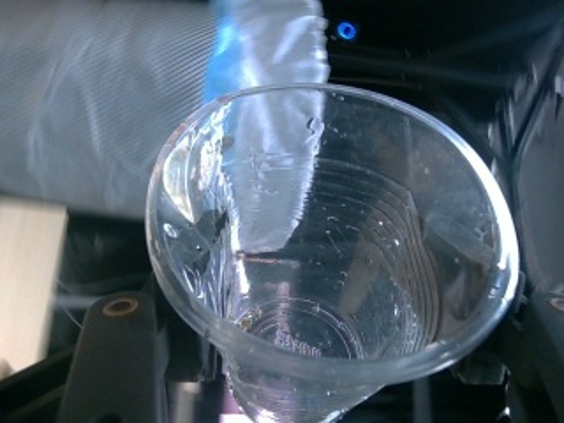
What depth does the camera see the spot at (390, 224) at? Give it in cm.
about 13.9 centimeters

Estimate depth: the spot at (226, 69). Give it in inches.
about 10.2 inches

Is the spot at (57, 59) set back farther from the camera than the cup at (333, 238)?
yep

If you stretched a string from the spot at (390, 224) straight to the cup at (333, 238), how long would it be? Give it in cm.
about 3.1 centimeters

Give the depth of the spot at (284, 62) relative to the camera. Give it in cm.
about 28.9 centimeters

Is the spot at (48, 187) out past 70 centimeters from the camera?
nope

